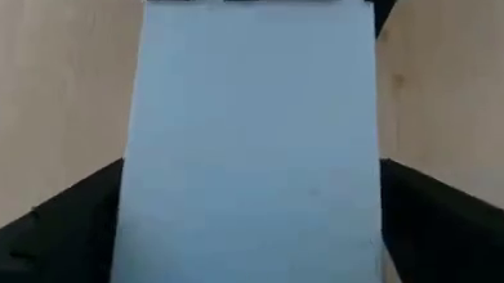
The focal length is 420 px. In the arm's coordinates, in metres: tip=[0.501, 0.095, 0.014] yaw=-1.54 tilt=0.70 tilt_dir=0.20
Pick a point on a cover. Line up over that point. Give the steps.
Cover: pixel (252, 162)
Where the gripper would land: (263, 183)
Error right in the picture ≈ -0.001 m
Error up in the picture ≈ 0.000 m
Picture right, in the arm's axes = (cos(yaw), sin(yaw)) = (cos(-1.54), sin(-1.54)) = (0.031, -1.000)
Picture up, in the arm's axes = (-sin(yaw), cos(yaw)) = (1.000, 0.031)
Move = error right · picture right + error up · picture up = -0.001 · (0.031, -1.000) + 0.000 · (1.000, 0.031) = (0.000, 0.001) m
Goal = tip + move = (0.501, 0.095) + (0.000, 0.001) = (0.501, 0.096) m
Length of the move = √(0.000² + 0.001²) = 0.001 m
Lined up before the move (within 0.02 m)? 0.001 < 0.02, so yes
